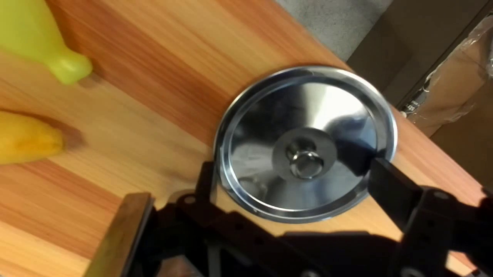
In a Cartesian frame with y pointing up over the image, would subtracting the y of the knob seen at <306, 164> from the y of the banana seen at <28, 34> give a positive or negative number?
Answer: positive
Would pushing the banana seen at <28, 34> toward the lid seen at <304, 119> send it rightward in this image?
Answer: yes
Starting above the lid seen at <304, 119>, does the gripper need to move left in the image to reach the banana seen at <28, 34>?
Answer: yes
